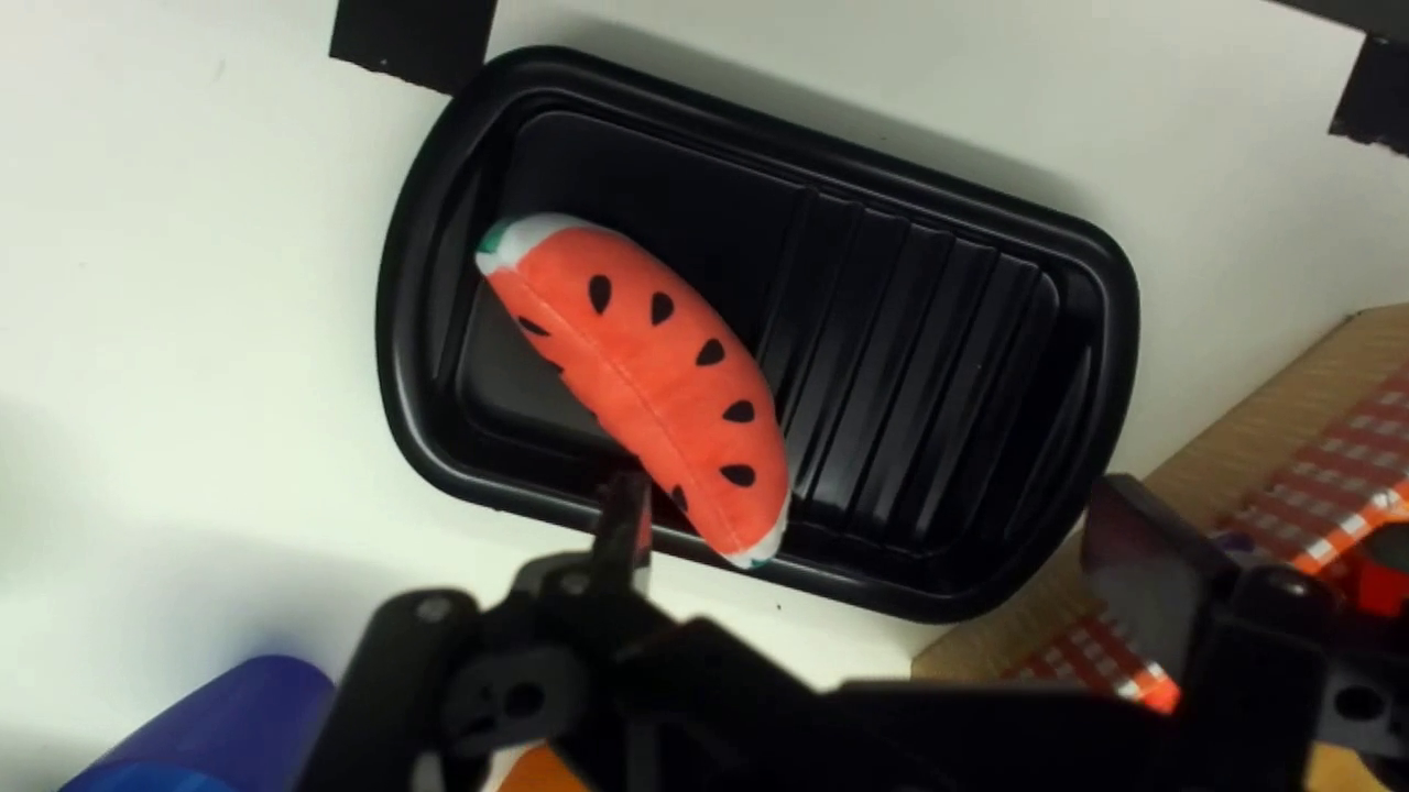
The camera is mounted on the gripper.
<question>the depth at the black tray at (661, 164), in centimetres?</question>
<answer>28.1</answer>
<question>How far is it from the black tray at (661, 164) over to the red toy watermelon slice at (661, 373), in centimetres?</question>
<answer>7.9</answer>
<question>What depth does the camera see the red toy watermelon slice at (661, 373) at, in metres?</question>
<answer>0.255</answer>
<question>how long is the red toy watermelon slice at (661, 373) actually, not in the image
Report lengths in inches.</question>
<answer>4.9</answer>
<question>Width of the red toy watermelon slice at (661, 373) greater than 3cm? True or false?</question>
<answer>True.</answer>
